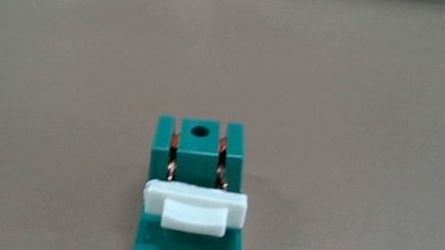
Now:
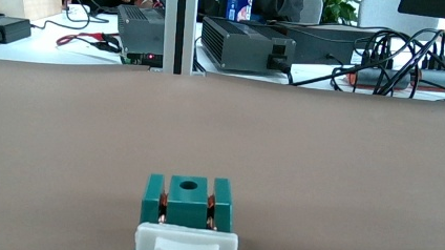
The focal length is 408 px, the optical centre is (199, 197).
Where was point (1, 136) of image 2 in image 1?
[5, 51]
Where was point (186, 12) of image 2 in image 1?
out of view
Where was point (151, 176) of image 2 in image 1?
[161, 119]
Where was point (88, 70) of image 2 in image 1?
out of view
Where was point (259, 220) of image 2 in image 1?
[274, 154]
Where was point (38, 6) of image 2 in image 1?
out of view
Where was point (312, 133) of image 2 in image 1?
[339, 48]
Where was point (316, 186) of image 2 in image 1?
[337, 114]
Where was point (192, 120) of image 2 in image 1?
[209, 30]
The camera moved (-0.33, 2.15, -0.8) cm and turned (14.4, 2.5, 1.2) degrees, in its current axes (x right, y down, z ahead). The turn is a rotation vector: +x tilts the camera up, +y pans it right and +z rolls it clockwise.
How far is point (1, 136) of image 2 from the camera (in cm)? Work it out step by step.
Same point in image 1: (5, 51)
Lens distortion: small
Corrected for the turn = (5, 51) rotated by (-14.4, -2.5, -1.2) degrees = (-8, 161)
Disparity in y = 161 − 136 = 25 px
Pixels from centre = 161 − 197 = -36 px
Depth = (focal length × move down − pixels from centre × move ahead) / disparity = (408 × 2.15 − (-36) × (-0.8)) / 25 = (877.2 − 28.8) / 25 = 848.4 / 25 = 33.9 cm
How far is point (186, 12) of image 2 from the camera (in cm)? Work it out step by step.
Same point in image 1: out of view, so can't triangulate
Estimated depth ≈ 51.4 cm
